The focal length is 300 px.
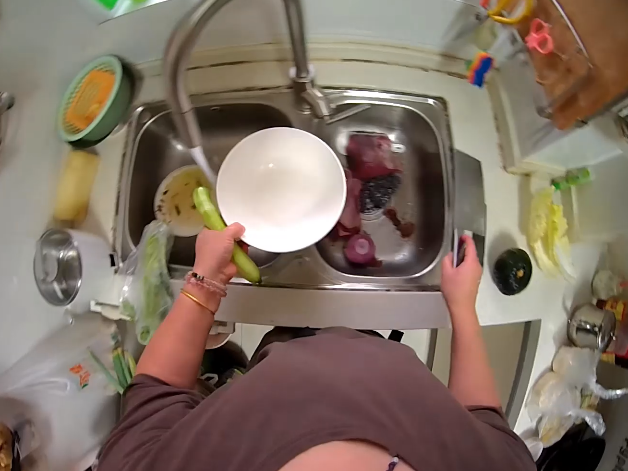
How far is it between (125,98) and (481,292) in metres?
0.890

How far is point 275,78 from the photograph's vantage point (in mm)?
634

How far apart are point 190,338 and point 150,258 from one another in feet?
0.872

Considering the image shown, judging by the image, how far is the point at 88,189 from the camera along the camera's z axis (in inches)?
21.62

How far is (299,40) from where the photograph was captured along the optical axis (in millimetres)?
376

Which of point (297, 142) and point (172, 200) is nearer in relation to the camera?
point (297, 142)

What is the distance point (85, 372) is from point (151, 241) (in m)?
0.378

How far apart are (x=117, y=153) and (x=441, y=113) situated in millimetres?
778

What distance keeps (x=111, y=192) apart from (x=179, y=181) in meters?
0.188

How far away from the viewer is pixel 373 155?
65.7cm

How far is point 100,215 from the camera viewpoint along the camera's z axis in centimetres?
55.9

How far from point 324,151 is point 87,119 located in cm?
56.8

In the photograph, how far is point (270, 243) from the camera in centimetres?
45.9

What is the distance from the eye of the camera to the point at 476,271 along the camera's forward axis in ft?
1.465

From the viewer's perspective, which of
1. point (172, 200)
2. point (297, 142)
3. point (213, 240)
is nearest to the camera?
point (213, 240)

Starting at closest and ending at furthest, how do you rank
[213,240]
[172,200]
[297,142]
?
1. [213,240]
2. [297,142]
3. [172,200]

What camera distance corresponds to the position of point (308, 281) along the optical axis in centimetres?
57.6

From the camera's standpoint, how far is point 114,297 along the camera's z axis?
0.547 meters

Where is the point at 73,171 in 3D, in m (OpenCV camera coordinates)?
(-0.553, -0.154, 0.508)

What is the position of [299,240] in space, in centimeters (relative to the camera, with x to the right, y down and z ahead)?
(-2.2, 0.8, 46.1)

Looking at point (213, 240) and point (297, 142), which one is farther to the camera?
point (297, 142)

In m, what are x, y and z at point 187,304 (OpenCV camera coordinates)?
(-0.172, 0.096, 0.372)
